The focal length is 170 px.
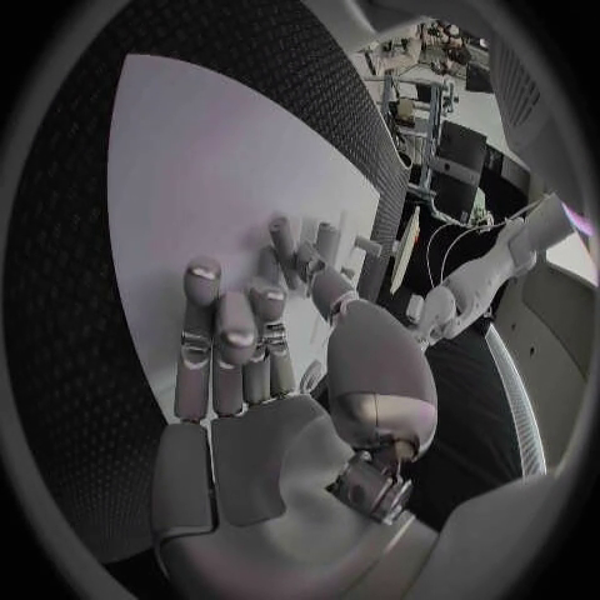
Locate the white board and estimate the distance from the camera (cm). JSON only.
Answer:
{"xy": [189, 175], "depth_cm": 7.4}

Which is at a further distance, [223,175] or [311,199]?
[311,199]

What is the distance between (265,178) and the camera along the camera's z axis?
112 mm

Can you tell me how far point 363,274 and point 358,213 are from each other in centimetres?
16.7

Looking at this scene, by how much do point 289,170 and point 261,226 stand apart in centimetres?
4.6

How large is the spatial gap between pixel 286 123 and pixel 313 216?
0.080 m

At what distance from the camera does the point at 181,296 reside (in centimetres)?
9.6

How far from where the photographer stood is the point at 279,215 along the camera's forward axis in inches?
5.35

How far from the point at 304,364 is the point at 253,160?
0.263m

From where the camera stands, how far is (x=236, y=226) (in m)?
0.110

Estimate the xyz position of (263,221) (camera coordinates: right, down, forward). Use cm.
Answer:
(-2.6, -4.9, 12.6)

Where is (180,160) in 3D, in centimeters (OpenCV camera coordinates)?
(-6.3, -6.0, 6.7)

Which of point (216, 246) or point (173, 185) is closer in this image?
point (173, 185)

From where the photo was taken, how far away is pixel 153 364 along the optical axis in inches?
3.55

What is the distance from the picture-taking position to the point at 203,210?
8.8 cm

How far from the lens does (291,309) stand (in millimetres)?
201

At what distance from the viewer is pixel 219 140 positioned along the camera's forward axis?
0.078 m
